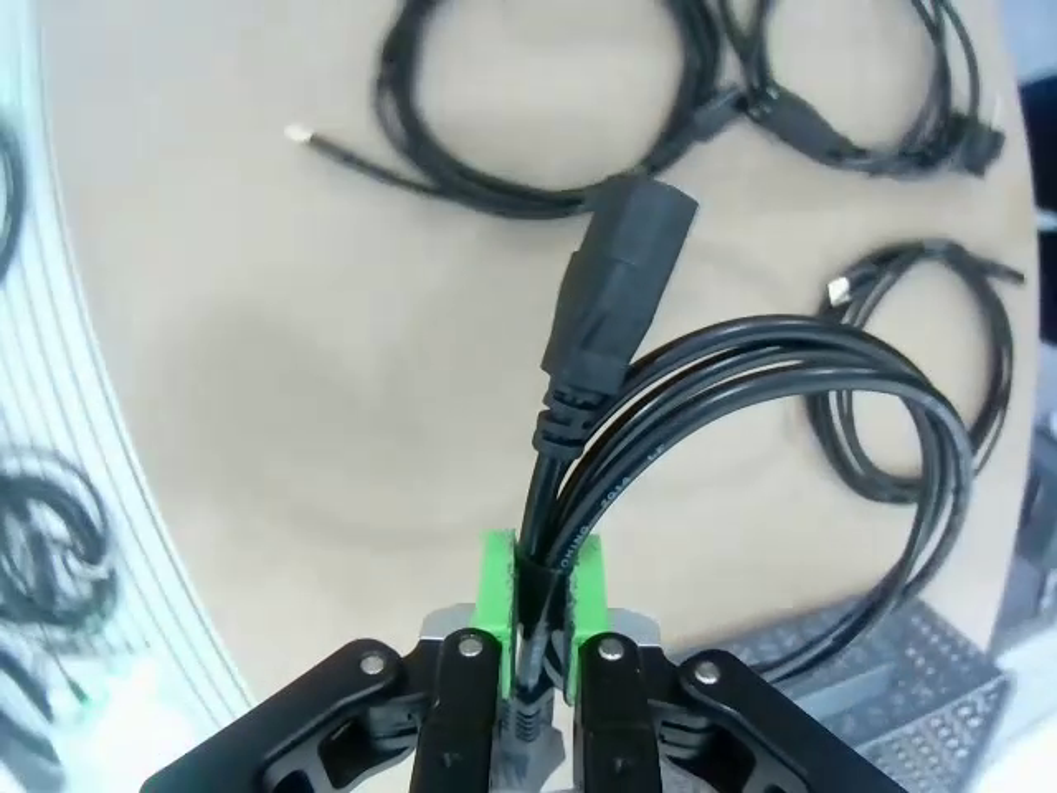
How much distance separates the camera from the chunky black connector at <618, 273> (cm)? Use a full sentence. From the viewpoint of this photo, the chunky black connector at <618, 273> is 10.6 centimetres away.
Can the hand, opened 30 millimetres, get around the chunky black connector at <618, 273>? yes
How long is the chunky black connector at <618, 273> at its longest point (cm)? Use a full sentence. The length of the chunky black connector at <618, 273> is about 4.3 centimetres.
